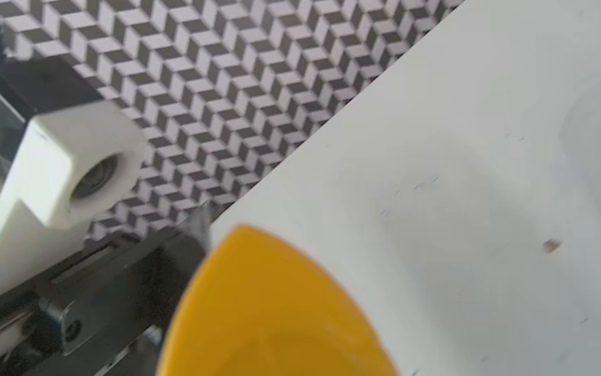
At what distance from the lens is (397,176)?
47.2cm

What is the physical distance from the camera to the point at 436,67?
52.9 cm

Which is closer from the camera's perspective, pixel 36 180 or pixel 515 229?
pixel 36 180

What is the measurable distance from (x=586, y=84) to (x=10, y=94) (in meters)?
0.436

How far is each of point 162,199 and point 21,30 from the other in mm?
298

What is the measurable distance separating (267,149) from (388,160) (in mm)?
238

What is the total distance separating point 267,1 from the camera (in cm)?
55.0

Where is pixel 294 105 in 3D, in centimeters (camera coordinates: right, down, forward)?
(-0.9, -11.7, 64.7)

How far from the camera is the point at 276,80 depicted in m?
0.618

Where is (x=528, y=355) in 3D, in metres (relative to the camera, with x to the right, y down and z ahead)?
(0.147, 0.099, 0.315)

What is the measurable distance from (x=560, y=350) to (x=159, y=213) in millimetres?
553

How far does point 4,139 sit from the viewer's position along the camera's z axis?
0.126 m

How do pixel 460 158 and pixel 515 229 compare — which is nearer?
pixel 515 229

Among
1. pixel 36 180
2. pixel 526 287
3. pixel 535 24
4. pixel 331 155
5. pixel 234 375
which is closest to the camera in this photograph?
pixel 234 375

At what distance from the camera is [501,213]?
0.379 metres

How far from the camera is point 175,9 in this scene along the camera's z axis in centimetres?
52.5

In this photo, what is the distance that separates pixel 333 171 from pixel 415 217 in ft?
0.457

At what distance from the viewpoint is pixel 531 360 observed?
31.4 cm

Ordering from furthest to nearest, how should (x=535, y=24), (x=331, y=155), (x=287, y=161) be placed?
(x=287, y=161), (x=331, y=155), (x=535, y=24)

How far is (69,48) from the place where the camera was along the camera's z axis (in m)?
0.515

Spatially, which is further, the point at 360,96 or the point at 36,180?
the point at 360,96

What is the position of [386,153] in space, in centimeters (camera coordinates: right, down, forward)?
(9.5, -3.9, 50.3)

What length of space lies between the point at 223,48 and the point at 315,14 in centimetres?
13.3
